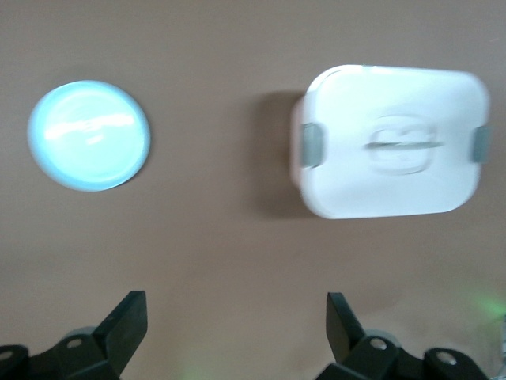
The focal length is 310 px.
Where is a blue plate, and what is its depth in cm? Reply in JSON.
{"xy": [88, 130], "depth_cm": 52.9}
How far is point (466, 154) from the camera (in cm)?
52.7
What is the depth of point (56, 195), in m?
0.546
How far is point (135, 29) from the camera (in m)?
0.522
